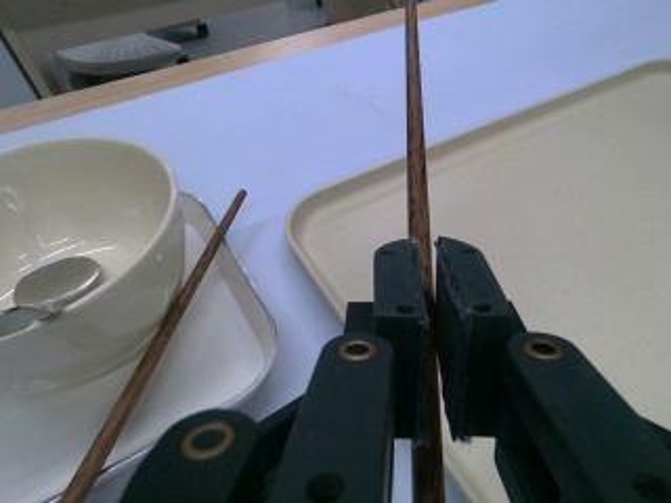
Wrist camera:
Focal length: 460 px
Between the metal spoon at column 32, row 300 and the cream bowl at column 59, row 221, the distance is 1.8 inches.
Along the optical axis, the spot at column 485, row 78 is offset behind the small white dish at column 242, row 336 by 6.4 inches.
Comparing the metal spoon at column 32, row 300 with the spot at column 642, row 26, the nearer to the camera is the metal spoon at column 32, row 300.
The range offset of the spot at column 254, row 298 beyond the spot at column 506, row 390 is 5.8 inches.
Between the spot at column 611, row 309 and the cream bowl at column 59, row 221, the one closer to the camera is the spot at column 611, row 309.
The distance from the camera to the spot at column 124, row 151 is 8.8 inches.
